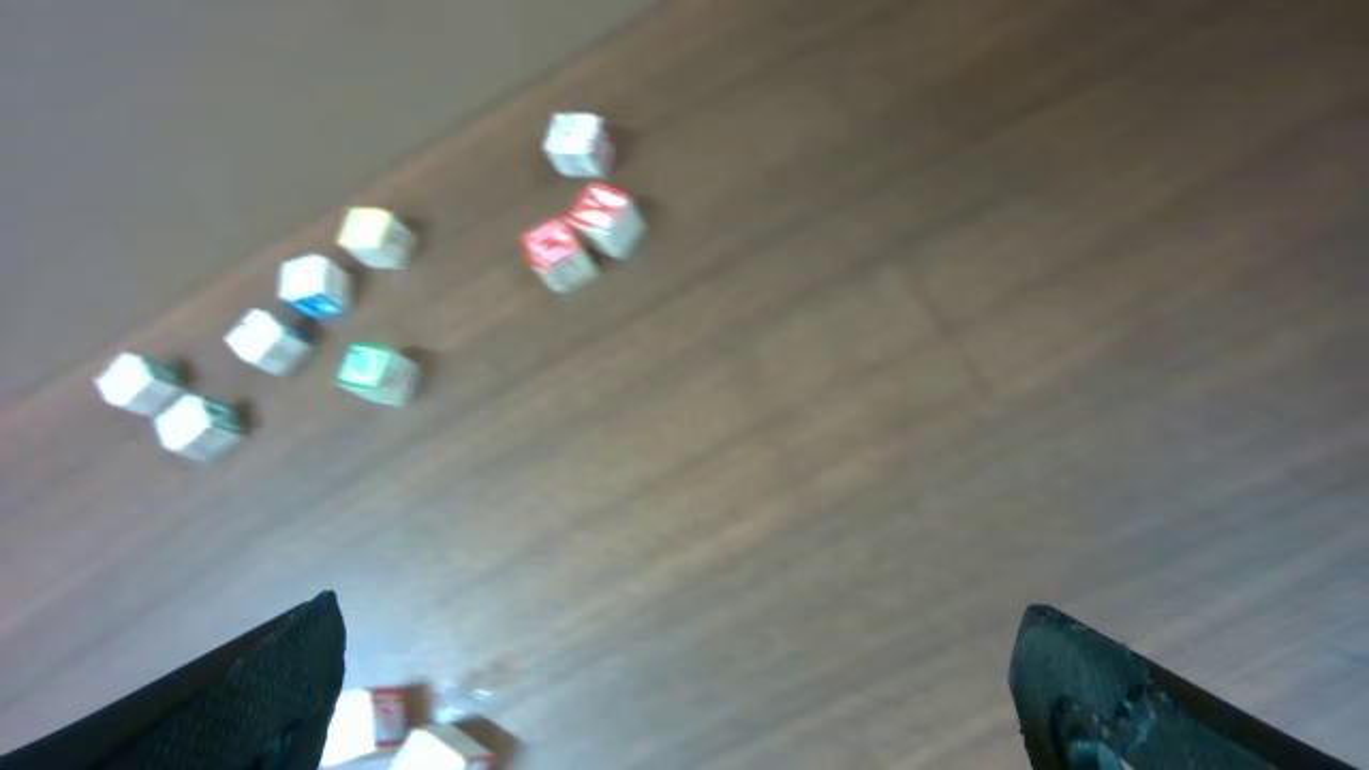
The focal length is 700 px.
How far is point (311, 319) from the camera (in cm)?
49.7
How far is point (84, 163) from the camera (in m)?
0.44
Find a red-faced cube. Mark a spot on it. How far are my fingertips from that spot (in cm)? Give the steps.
Where the fingertips would meet: pixel (676, 638), depth ≈ 9.5 cm
Red-faced cube: pixel (559, 257), depth ≈ 42.2 cm
Ahead = object depth - fingertip depth = 42.2 - 9.5 = 32.7 cm
Right of the fingertips ≈ -7.2 cm
Down from the fingertips ≈ -11.1 cm
Distance = sqrt(ahead^2 + right^2 + down^2) = sqrt(32.7^2 + (-7.2)^2 + (-11.1)^2) = 35.3 cm
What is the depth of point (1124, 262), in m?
0.36
